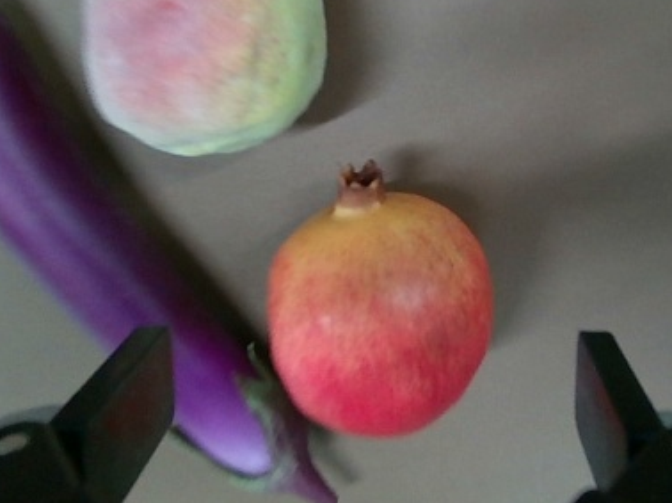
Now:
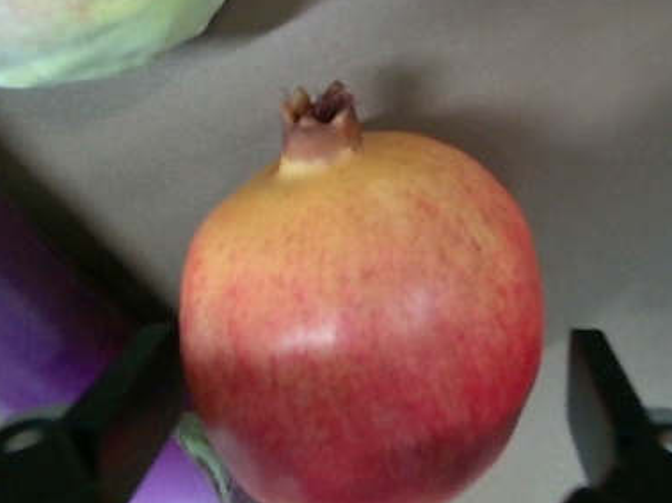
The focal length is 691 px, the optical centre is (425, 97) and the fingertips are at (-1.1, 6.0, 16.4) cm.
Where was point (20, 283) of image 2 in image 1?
[150, 280]
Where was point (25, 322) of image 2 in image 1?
[150, 306]
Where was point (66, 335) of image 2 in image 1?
[177, 316]
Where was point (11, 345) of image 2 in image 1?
[140, 321]
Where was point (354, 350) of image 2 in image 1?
[379, 316]
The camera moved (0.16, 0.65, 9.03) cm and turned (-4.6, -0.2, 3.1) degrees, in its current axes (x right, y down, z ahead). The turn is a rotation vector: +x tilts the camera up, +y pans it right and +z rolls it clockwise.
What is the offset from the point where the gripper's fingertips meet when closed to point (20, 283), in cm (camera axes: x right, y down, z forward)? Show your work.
In image 1: (150, 280)
Lens distortion: small
With the camera's turn undone = (150, 280) rotated by (4.6, 0.2, -3.1) degrees = (166, 236)
Parallax in x = 166 - 20 = 146 px
Pixels from centre = 166 - 425 = -259 px
Depth = (focal length * move right - pixels from centre * move ahead) / parallax = (691 * 0.16 - (-259) * 9.03) / 146 = (110.56 - (-2338.77)) / 146 = 2449.33 / 146 = 16.8 cm
Right of the camera ≈ -10.0 cm
Down from the camera ≈ 4.6 cm
From the fingertips = (right, down, depth) - fingertips = (-10.0, 4.6, 16.8) - (-1.1, 6.0, 16.4) = (-8.9, -1.4, 0.4) cm
Would closing now pinch that exact spot? no
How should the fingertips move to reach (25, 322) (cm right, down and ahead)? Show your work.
In image 1: (150, 306)
Lens distortion: small
With the camera's turn undone = (150, 306) rotated by (4.6, 0.2, -3.1) degrees = (169, 261)
Parallax in x = 169 - 25 = 144 px
Pixels from centre = 169 - 425 = -256 px
Depth = (focal length * move right - pixels from centre * move ahead) / parallax = (691 * 0.16 - (-256) * 9.03) / 144 = (110.56 - (-2311.68)) / 144 = 2422.24 / 144 = 16.8 cm
Right of the camera ≈ -9.9 cm
Down from the camera ≈ 5.6 cm
From the fingertips = (right, down, depth) - fingertips = (-9.9, 5.6, 16.8) - (-1.1, 6.0, 16.4) = (-8.8, -0.4, 0.4) cm
Would closing now pinch that exact spot? no
